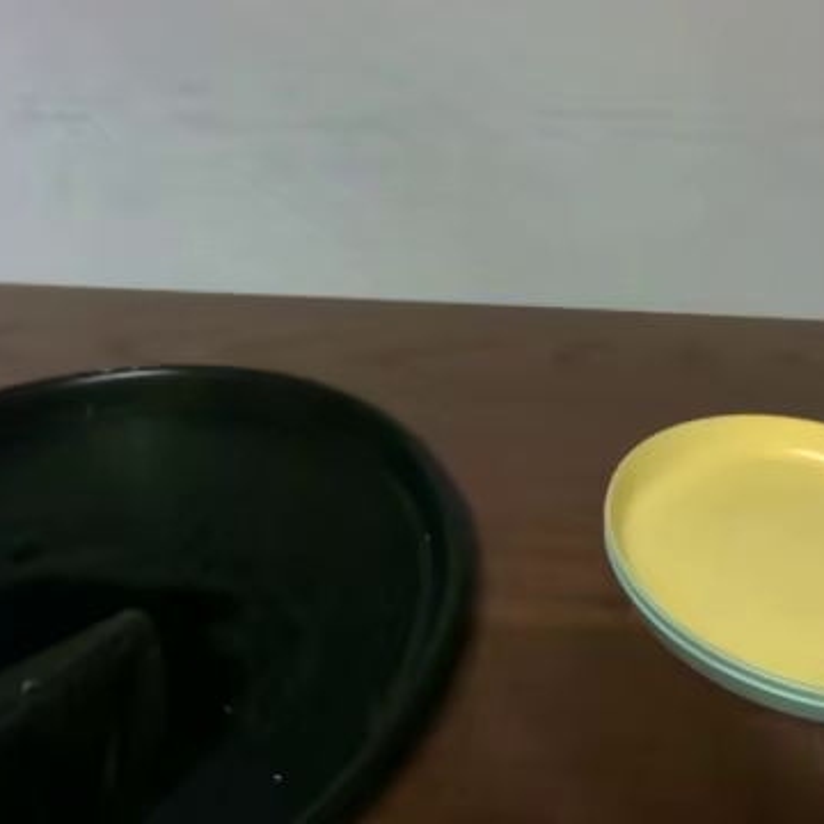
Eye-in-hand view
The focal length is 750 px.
Question: Range to the pale yellow plate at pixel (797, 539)?
A: 0.219 m B: 0.363 m
Answer: B

Question: In image terms, is the pale yellow plate left of the end effector?
A: Yes B: No
Answer: B

